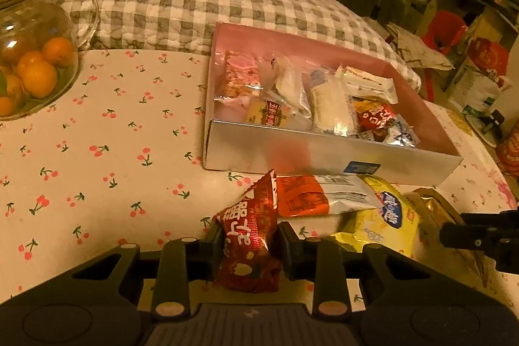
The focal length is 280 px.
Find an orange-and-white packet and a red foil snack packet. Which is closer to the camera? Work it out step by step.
Orange-and-white packet: at (320, 199), depth ≈ 17.8 cm
Red foil snack packet: at (249, 246), depth ≈ 13.4 cm
Comparison: 13.4 < 17.8
Closer to the camera: red foil snack packet
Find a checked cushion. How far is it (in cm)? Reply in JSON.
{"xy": [197, 8], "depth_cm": 30.9}
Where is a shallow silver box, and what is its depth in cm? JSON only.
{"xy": [327, 153], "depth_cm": 19.9}
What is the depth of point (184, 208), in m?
0.18
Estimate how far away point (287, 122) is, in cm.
22.3
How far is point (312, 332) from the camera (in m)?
0.05
